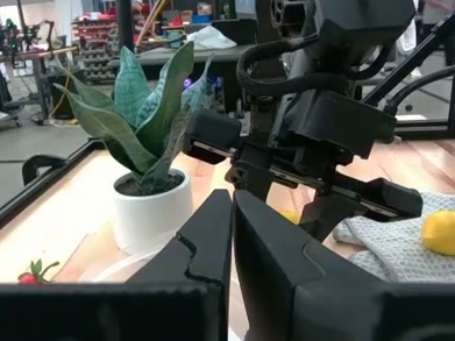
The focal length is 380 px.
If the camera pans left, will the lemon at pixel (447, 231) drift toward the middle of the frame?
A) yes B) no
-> B
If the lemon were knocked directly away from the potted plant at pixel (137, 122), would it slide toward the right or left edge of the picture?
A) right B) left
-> A
